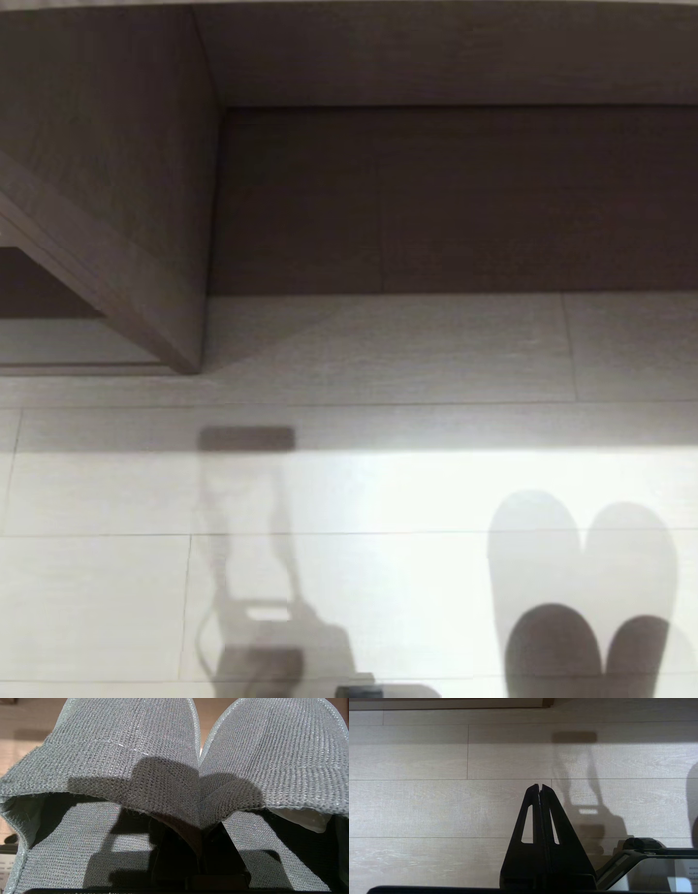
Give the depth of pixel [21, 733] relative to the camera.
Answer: Roughly 603mm from the viewpoint.
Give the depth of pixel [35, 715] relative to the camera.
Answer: Roughly 607mm from the viewpoint.
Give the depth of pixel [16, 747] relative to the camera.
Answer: Roughly 600mm from the viewpoint.
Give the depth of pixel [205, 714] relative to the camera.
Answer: Roughly 597mm from the viewpoint.
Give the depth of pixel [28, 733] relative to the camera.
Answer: Roughly 603mm from the viewpoint.
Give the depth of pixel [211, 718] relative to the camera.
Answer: Roughly 594mm from the viewpoint.
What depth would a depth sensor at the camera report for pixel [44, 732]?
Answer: Depth: 602mm.
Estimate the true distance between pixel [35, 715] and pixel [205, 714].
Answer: 590mm
